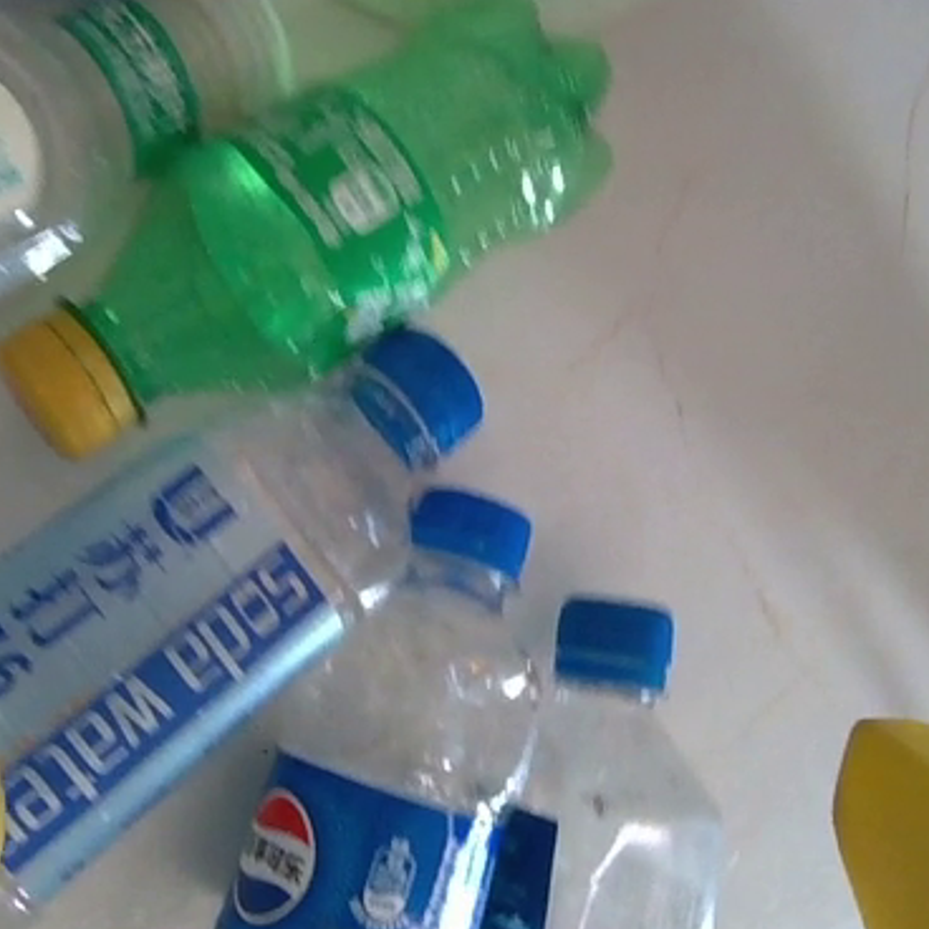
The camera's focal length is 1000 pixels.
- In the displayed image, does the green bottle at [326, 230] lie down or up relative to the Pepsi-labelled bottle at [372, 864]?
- up
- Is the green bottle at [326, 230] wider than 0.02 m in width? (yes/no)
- yes
